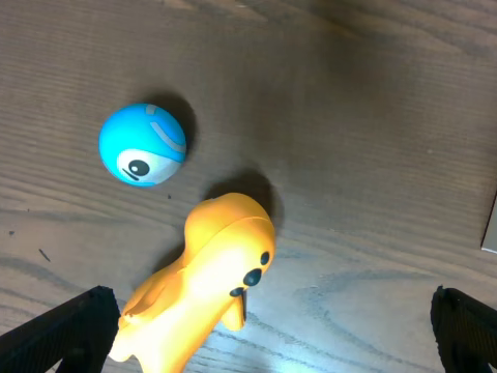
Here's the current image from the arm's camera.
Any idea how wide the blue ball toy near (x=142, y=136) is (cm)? 5.5 cm
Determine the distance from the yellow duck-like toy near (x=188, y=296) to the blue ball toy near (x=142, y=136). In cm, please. 10.7 cm
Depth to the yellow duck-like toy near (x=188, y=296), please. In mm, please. 209 mm
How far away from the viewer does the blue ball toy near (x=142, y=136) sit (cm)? 21.8 cm
